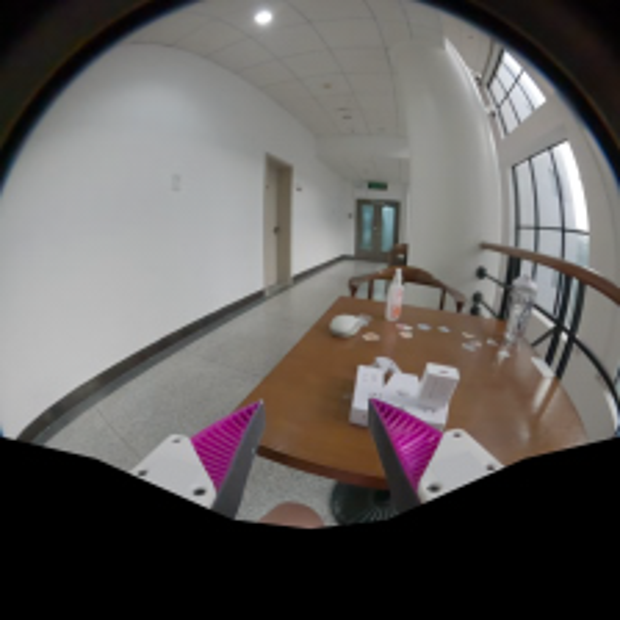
> Give a pixel on the wooden table, and its distance along the optical axis in centimeters.
<333, 388>, 39 centimetres
> Where in the image do you see a long white hallway, and how far from the camera (in centimeters)?
<292, 167>, 367 centimetres
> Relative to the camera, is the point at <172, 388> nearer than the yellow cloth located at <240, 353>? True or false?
not in frame
